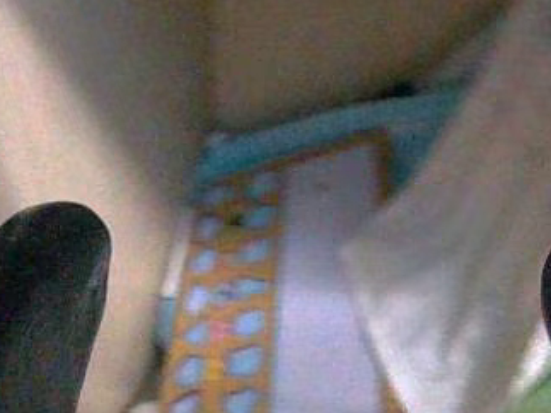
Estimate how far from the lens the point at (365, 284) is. approximately 0.545 m
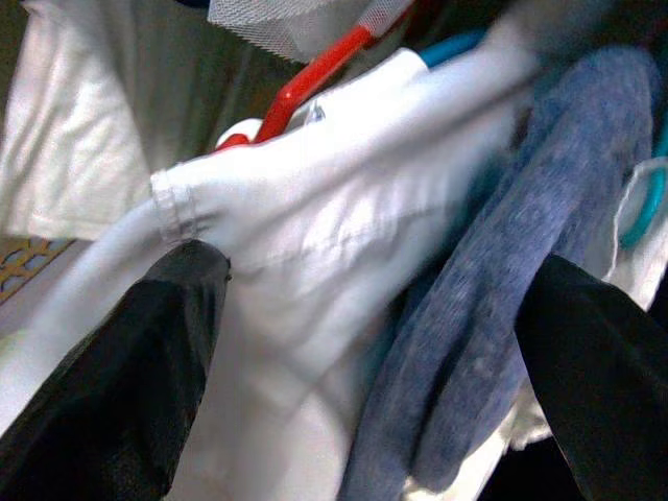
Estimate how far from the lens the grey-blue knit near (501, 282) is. approximately 0.086 m
